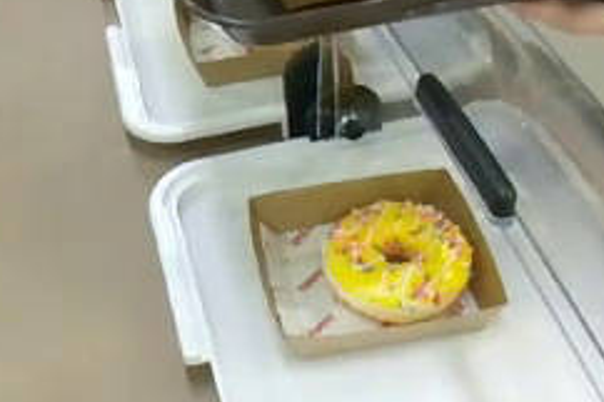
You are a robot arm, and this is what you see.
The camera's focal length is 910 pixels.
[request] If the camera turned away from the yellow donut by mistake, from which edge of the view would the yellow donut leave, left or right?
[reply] right
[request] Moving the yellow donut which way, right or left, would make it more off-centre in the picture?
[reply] right
